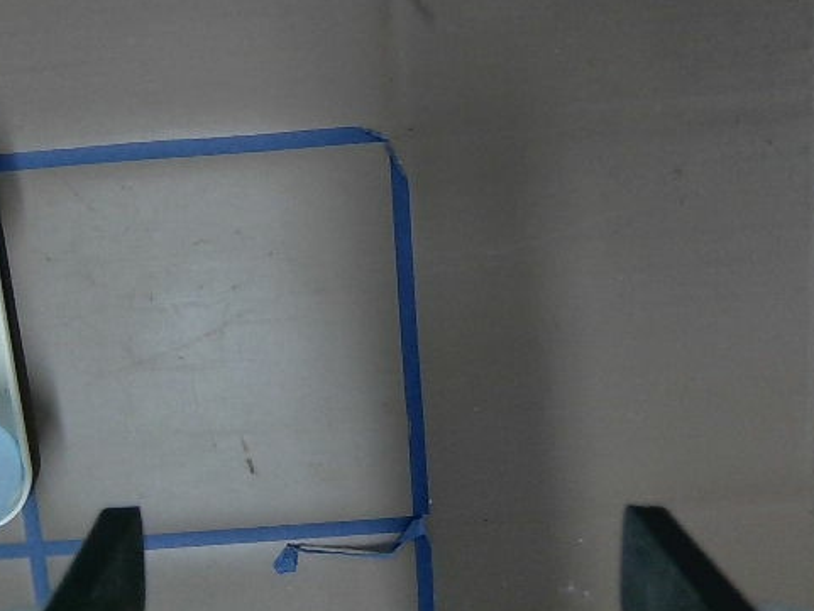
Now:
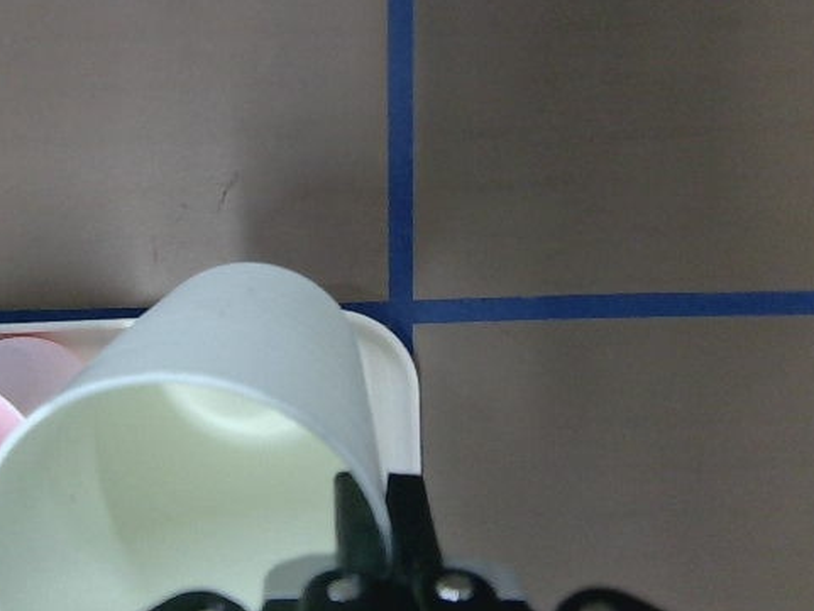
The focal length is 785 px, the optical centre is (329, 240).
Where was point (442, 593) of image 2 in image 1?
on the gripper
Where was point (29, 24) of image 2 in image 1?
out of view
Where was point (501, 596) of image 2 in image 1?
on the gripper
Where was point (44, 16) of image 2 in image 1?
out of view
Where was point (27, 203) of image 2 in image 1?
out of view
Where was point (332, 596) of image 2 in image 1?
on the gripper
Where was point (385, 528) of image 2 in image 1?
on the gripper
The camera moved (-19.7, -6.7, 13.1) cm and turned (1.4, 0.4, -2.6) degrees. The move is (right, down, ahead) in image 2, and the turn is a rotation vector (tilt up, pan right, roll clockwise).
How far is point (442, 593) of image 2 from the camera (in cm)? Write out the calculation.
Same point in image 1: it moves with the camera, so can't triangulate
Depth ≈ 11.2 cm
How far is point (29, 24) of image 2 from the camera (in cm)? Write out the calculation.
Same point in image 1: out of view, so can't triangulate
Depth ≈ 30.5 cm
